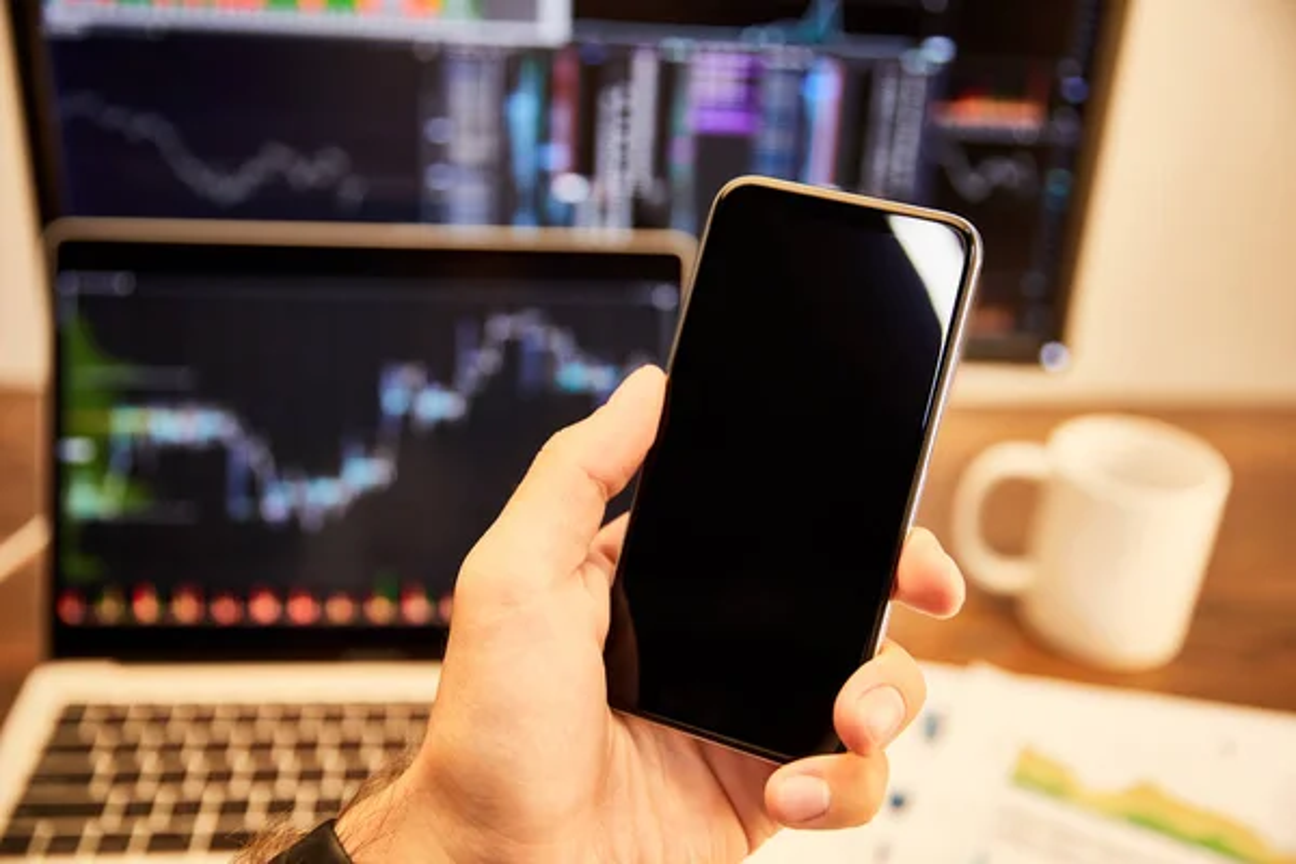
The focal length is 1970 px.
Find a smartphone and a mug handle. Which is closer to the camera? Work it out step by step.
Smartphone: at (787, 463), depth ≈ 57.6 cm
Mug handle: at (973, 506), depth ≈ 74.4 cm
Compare the depths: 57.6 < 74.4
Closer to the camera: smartphone
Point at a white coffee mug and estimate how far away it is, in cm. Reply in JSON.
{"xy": [1102, 536], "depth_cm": 71.1}
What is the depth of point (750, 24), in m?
0.79
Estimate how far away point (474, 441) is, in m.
0.72
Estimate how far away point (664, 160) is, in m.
0.81
